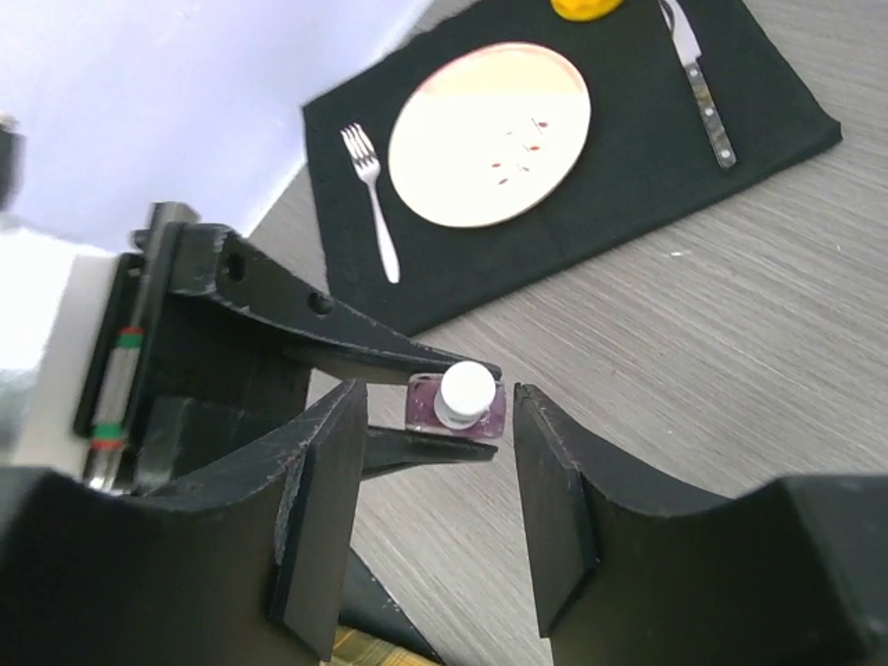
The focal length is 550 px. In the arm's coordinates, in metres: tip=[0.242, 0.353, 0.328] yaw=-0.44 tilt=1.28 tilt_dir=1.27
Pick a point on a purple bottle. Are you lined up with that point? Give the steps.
Purple bottle: pixel (461, 403)
Where the gripper would land if lowered straight down: (441, 401)
Offset right in the image ≈ 0.005 m
Offset up in the image ≈ -0.002 m
Image right, in the arm's axes = (cos(yaw), sin(yaw)) = (cos(-0.44), sin(-0.44)) = (0.905, -0.426)
Image up, in the arm's axes = (-sin(yaw), cos(yaw)) = (0.426, 0.905)
Move = offset right * image right + offset up * image up = 0.005 * (0.905, -0.426) + (-0.002) * (0.426, 0.905) = (0.004, -0.004) m
New position = tip + move = (0.242, 0.353) + (0.004, -0.004) = (0.246, 0.349) m
Length of the move = sqrt(0.004^2 + (-0.004)^2) = 0.006 m
Lined up (within 0.02 m)? 0.006 < 0.02, so yes
